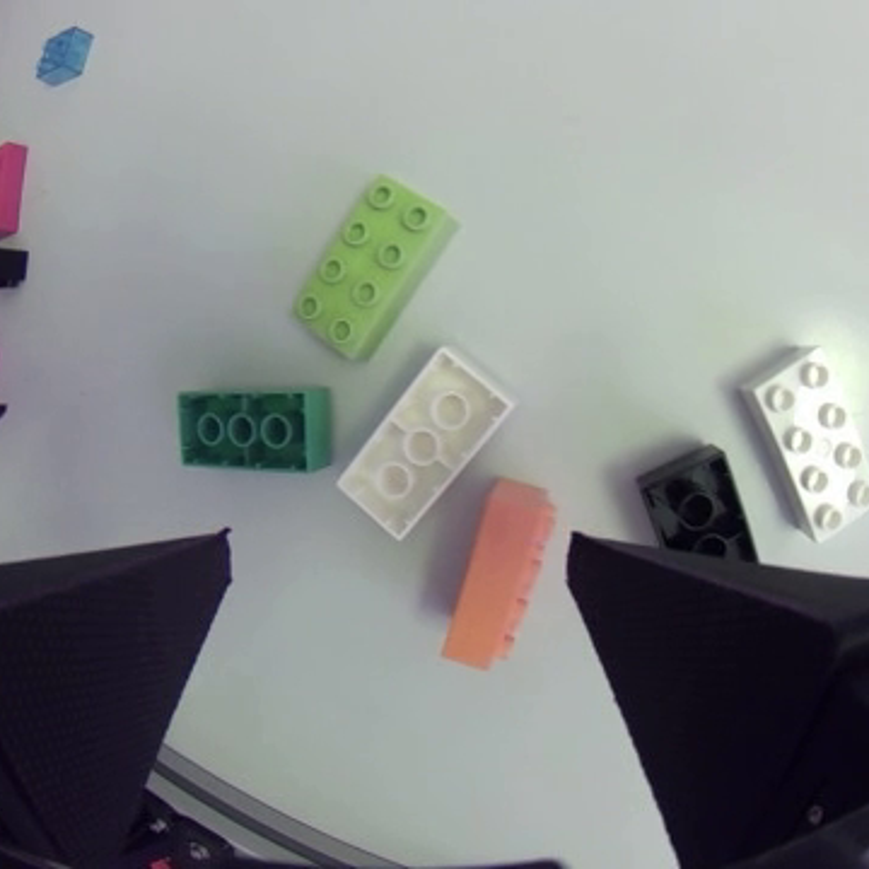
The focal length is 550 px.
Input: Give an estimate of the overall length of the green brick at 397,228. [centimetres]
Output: 6.0
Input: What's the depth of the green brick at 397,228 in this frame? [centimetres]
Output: 18.6
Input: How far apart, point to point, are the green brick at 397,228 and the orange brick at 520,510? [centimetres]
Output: 10.5
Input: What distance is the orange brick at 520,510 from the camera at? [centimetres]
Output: 17.0
